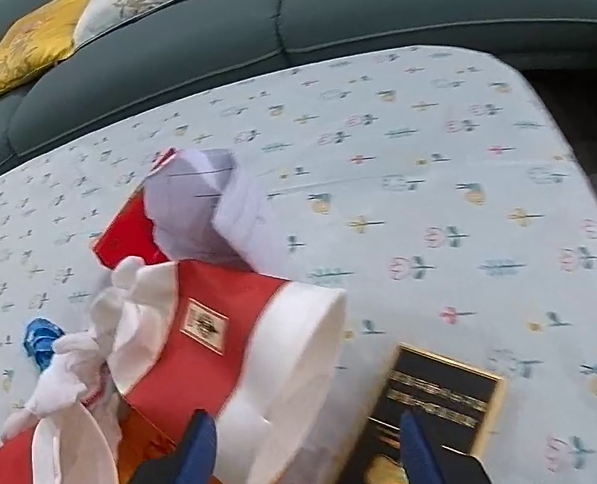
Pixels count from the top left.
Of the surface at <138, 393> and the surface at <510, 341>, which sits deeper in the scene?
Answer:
the surface at <510, 341>
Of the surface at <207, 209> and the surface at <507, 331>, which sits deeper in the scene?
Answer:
the surface at <507, 331>
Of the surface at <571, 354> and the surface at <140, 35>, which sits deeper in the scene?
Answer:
the surface at <140, 35>
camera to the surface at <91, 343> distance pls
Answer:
179mm
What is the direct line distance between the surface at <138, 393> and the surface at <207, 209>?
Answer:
80mm
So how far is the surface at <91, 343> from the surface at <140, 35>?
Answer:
874mm
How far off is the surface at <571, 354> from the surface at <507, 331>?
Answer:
36mm
